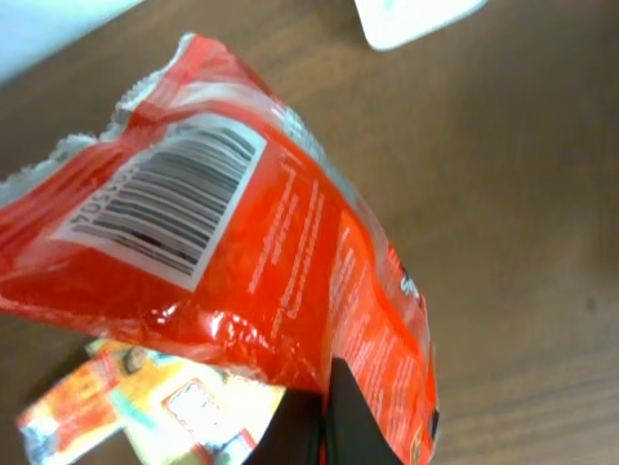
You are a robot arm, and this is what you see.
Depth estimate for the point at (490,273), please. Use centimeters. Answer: about 26.6 cm
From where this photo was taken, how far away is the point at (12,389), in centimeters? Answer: about 35.6 cm
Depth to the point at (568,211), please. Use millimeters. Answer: about 257 mm
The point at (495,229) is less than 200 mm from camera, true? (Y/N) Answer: N
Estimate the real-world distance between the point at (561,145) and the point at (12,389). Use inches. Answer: about 18.1 in
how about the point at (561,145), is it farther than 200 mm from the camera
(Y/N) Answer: Y
